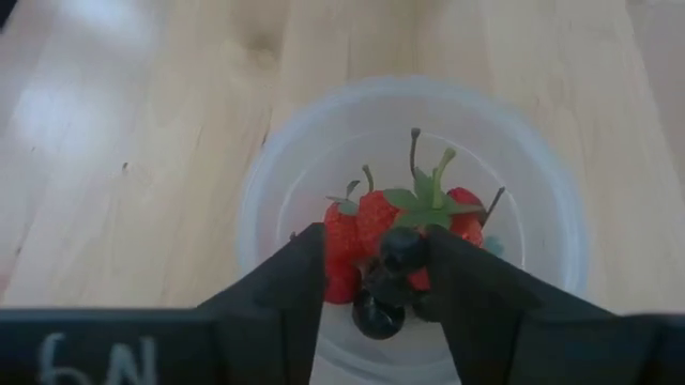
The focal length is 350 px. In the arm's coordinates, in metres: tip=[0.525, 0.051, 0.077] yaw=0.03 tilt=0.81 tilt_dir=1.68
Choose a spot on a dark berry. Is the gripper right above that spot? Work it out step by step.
Dark berry: at (404, 248)
Going straight down, the gripper lands at: (374, 251)
Offset right in the picture ≈ 0.009 m
Offset up in the picture ≈ -0.001 m
Picture right, in the arm's axes = (cos(yaw), sin(yaw)) = (cos(0.03), sin(0.03)) = (1.000, 0.030)
Picture up, in the arm's axes = (-sin(yaw), cos(yaw)) = (-0.030, 1.000)
Move = offset right * picture right + offset up * picture up = 0.009 * (1.000, 0.030) + (-0.001) * (-0.030, 1.000) = (0.009, -0.001) m
Goal = tip + move = (0.525, 0.051) + (0.009, -0.001) = (0.534, 0.050) m
Length of the move = sqrt(0.009^2 + (-0.001)^2) = 0.009 m
Lined up (within 0.02 m)? 0.009 < 0.02, so yes
